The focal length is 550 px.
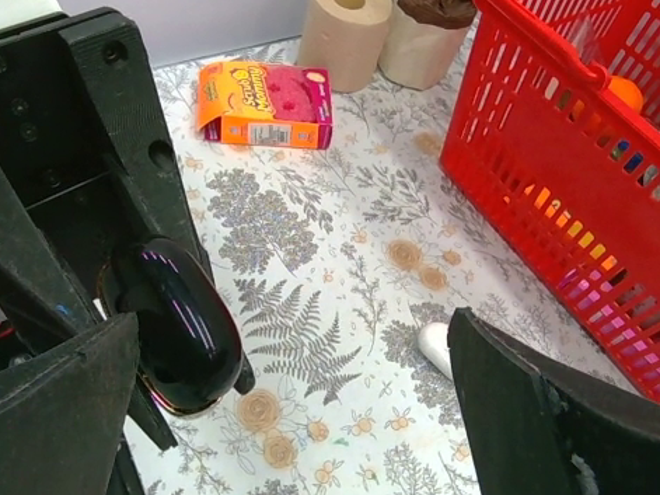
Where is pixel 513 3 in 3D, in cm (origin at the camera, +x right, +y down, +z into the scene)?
(15.8, -21.1, 48.5)

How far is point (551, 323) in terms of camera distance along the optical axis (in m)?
0.603

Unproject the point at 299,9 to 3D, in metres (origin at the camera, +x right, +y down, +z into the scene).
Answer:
(-0.047, -0.357, 0.827)

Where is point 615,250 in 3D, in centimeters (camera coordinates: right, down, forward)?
(26.1, 0.3, 51.7)

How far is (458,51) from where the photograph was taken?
0.834 m

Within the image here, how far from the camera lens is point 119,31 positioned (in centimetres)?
16.2

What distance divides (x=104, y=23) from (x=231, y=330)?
100 millimetres

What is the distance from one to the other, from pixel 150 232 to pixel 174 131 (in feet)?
1.725

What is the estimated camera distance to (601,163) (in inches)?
19.19

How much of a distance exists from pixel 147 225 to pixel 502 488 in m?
0.123

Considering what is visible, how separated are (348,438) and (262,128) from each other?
0.361 metres

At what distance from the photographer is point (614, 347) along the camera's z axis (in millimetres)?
573

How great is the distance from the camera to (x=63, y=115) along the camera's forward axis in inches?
6.88

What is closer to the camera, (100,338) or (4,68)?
(100,338)

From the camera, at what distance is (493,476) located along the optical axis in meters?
0.117

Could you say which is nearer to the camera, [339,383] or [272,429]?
[272,429]

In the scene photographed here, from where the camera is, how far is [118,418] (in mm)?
129

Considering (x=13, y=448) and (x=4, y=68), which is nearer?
(x=13, y=448)

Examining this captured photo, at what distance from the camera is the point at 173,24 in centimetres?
73.7

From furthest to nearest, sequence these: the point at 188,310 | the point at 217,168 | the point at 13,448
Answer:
the point at 217,168, the point at 188,310, the point at 13,448

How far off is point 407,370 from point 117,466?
0.278m

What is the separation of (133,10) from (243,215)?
1.051ft

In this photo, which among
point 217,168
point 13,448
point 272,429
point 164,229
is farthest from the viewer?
point 217,168
